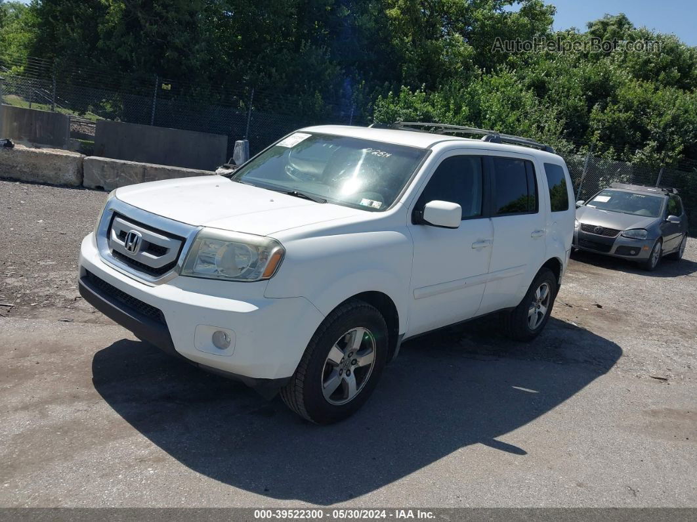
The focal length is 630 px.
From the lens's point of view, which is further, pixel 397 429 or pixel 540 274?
pixel 540 274

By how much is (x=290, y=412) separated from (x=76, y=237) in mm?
4985

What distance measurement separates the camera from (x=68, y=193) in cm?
1090

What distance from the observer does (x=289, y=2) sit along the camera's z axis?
2086 cm

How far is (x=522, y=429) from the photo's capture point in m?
4.41

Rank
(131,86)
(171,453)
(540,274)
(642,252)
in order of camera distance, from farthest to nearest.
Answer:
(131,86) → (642,252) → (540,274) → (171,453)

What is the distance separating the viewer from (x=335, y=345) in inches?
152

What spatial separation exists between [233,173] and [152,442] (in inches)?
99.8

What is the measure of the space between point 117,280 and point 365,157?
204cm

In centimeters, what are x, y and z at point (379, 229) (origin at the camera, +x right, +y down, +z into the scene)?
(20, -21, 414)

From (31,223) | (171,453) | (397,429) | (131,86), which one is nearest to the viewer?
(171,453)

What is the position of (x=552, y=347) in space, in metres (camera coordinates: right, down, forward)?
(2.09, 0.89, 6.47)

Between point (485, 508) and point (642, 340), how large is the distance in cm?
474

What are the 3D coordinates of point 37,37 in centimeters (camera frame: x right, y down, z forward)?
(-1074, -769, 2172)

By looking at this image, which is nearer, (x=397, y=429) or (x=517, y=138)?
(x=397, y=429)

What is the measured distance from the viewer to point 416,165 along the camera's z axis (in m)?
4.64

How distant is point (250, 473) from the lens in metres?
3.42

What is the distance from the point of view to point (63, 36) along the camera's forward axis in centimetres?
2041

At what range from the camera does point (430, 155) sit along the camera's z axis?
185 inches

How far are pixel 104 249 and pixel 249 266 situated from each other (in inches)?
48.8

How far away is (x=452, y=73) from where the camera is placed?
82.1 feet

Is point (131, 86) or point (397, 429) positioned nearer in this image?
point (397, 429)

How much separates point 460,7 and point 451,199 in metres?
25.5
